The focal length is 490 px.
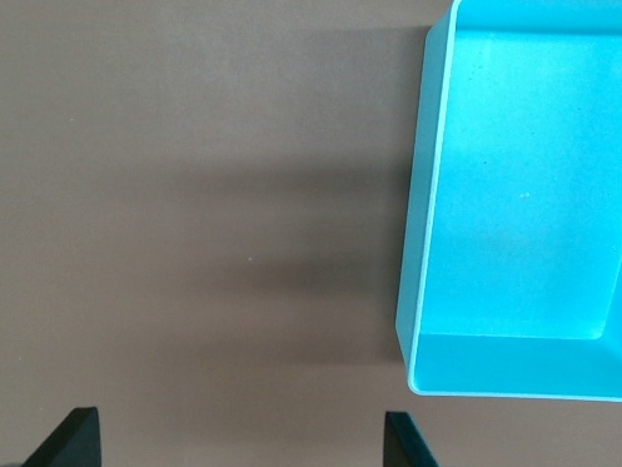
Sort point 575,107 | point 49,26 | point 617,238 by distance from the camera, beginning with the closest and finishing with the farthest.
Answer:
point 49,26 < point 575,107 < point 617,238

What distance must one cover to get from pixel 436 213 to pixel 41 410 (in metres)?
0.483

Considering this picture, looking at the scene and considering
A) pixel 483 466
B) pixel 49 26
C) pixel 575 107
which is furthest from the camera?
pixel 483 466

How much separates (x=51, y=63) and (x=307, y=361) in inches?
15.26

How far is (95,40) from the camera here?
16.99 inches

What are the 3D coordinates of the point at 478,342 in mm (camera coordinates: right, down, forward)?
(173, 113, 509)

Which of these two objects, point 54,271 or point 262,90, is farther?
point 54,271

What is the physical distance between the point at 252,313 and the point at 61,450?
38.7cm

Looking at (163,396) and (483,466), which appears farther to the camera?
(483,466)

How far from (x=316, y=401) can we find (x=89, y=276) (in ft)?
0.915

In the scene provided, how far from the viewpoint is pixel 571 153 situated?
47.8 cm

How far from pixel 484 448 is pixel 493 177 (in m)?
0.312

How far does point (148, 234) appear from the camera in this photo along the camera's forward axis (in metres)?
0.478

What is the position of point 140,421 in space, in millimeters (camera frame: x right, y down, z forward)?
(-194, 214, 531)

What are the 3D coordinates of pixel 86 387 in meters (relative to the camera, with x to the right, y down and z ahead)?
(-0.250, 0.172, 0.517)

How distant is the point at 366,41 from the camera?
0.445 m

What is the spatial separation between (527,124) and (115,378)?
49.6 centimetres

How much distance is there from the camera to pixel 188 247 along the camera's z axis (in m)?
0.483

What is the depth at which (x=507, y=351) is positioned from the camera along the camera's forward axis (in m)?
0.496

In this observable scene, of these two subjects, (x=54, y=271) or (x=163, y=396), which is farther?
(x=163, y=396)

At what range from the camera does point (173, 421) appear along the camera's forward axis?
533 millimetres

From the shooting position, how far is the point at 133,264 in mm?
485

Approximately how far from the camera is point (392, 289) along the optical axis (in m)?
0.505
